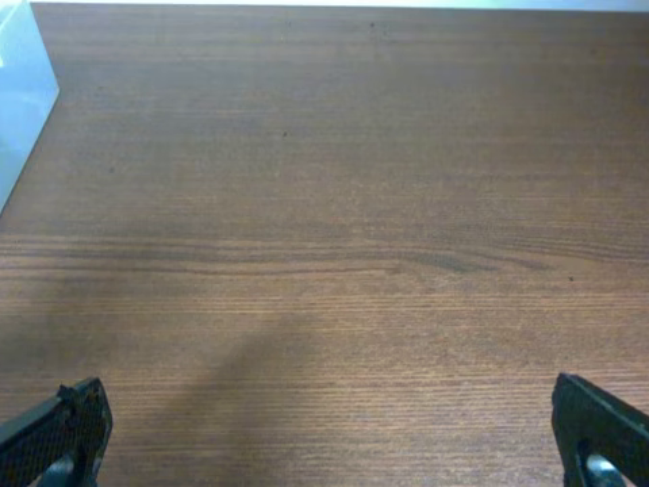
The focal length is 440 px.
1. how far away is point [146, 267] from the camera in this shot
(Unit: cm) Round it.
Roughly 27 cm.
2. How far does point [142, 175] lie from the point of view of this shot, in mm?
Point [142, 175] sits about 324 mm away.
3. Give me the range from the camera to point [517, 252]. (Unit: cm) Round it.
29 cm, roughly.
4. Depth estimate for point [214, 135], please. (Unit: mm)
Maybe 359 mm.
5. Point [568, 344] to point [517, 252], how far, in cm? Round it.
My estimate is 7 cm.
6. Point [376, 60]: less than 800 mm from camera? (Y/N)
Y.
